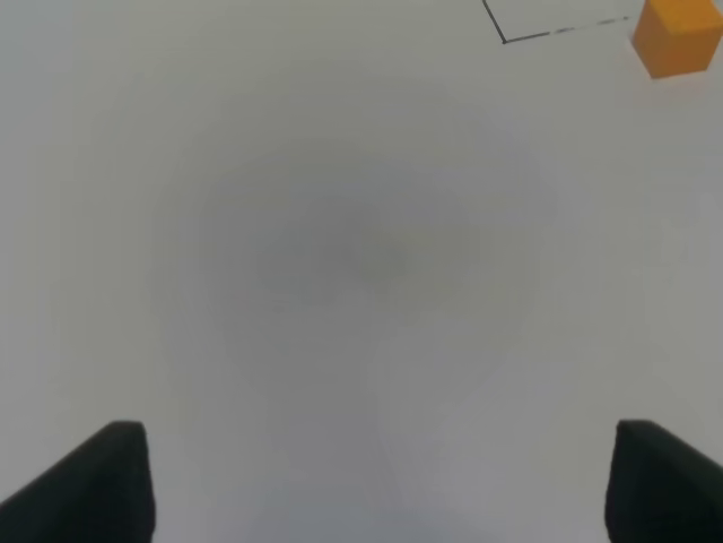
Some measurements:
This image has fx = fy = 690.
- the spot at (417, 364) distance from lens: 24.9 centimeters
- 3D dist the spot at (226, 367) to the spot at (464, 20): 21.1 centimeters
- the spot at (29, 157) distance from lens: 31.4 centimeters
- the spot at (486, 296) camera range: 26.2 centimeters
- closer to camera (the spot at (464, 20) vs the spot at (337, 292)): The spot at (337, 292)
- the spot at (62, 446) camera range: 23.9 centimeters
